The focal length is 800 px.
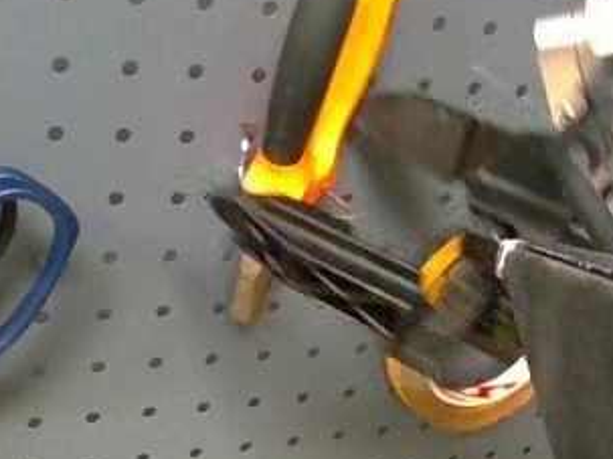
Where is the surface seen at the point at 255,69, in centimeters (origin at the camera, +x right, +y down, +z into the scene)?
(-1.8, -5.7, 28.3)

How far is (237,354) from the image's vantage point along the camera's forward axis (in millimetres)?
336

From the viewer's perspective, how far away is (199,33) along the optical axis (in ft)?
0.88

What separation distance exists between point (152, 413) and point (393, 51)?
0.17 meters

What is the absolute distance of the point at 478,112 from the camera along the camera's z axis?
1.098ft

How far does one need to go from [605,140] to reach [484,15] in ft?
0.46

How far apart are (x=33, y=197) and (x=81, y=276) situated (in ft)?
0.20

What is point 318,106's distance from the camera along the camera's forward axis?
0.860ft

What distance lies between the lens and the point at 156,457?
0.34 m

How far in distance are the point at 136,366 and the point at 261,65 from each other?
0.425 feet

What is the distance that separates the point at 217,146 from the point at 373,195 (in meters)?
0.07

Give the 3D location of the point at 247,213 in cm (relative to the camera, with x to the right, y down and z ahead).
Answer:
(-2.0, -0.5, 26.4)

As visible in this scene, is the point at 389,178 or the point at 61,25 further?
the point at 389,178

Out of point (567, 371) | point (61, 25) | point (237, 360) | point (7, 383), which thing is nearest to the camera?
point (567, 371)

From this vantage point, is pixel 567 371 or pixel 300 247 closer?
pixel 567 371

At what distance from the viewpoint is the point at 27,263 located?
0.900ft

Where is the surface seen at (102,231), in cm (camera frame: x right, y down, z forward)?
(-7.4, 0.1, 28.3)

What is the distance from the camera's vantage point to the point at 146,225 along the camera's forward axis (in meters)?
0.29

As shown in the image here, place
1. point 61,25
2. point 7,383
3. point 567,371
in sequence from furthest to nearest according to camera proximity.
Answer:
point 7,383 → point 61,25 → point 567,371

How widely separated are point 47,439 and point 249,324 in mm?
95

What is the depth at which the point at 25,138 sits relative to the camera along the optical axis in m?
0.26

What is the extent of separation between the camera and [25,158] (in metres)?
0.26
